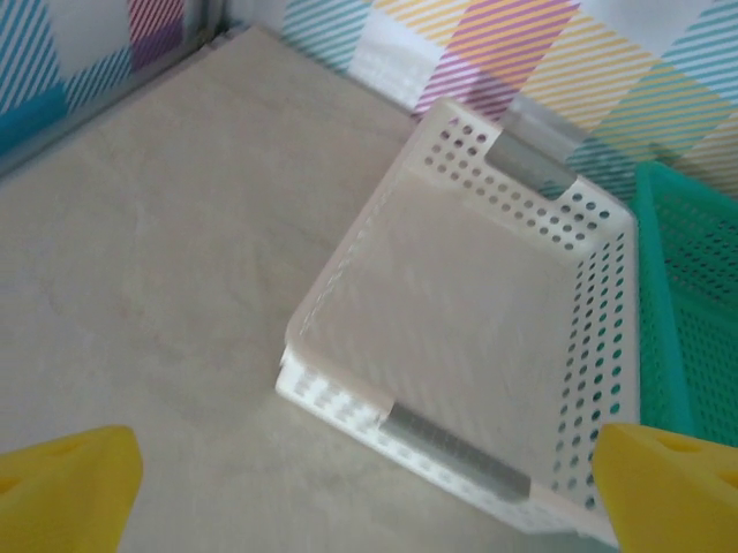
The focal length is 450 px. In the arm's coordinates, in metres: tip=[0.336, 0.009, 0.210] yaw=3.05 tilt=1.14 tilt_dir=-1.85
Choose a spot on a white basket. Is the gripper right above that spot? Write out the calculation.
White basket: at (462, 334)
Where the gripper would land: (231, 551)
Offset right in the picture: about 0.156 m
Offset up in the picture: about 0.153 m
Picture right, in the arm's axes = (cos(yaw), sin(yaw)) = (cos(3.05), sin(3.05)) = (-0.996, 0.091)
Picture up, in the arm's axes = (-sin(yaw), cos(yaw)) = (-0.091, -0.996)
Move = offset right * picture right + offset up * picture up = 0.156 * (-0.996, 0.091) + 0.153 * (-0.091, -0.996) = (-0.169, -0.138) m
Target = tip + move = (0.336, 0.009) + (-0.169, -0.138) = (0.167, -0.129) m
Distance to move = sqrt((-0.169)^2 + (-0.138)^2) = 0.218 m
Lined up (within 0.02 m)? 0.218 >= 0.02, so no
